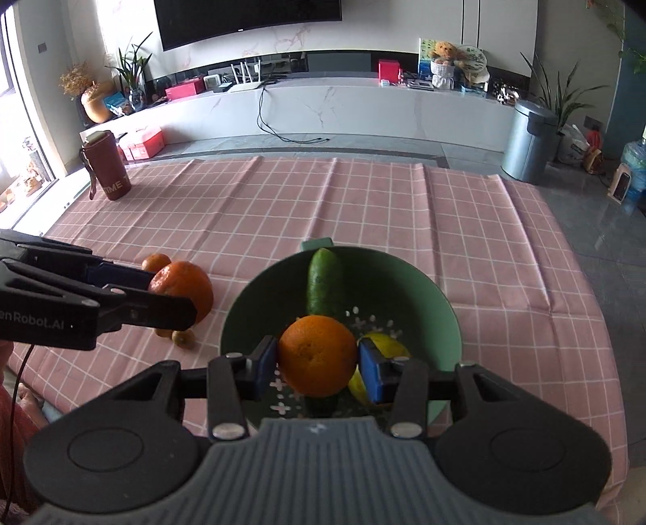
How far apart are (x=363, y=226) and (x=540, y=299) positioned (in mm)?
282

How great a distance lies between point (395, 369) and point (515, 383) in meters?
0.261

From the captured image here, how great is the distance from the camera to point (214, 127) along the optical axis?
174.9cm

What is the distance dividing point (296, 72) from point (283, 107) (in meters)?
0.340

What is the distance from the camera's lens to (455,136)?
152.3cm

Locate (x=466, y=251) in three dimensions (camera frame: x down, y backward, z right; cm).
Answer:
(-2.9, -39.9, 21.4)

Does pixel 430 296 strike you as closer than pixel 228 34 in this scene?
Yes

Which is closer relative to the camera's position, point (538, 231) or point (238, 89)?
point (538, 231)

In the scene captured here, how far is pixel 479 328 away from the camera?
0.314 metres

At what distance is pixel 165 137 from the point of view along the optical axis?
1.837m

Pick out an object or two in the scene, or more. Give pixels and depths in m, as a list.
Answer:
- green bowl (449, 320): 0.241 m
- cucumber (324, 283): 0.277 m

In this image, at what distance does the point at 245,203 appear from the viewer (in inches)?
20.26

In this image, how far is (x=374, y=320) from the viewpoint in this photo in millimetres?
329

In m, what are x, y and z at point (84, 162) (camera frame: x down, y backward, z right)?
(-0.249, -0.500, -0.532)

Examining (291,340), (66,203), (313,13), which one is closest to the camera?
(291,340)

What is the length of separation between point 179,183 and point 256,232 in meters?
0.283

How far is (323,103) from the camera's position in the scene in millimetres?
1548

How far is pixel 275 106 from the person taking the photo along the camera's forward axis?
1601 mm
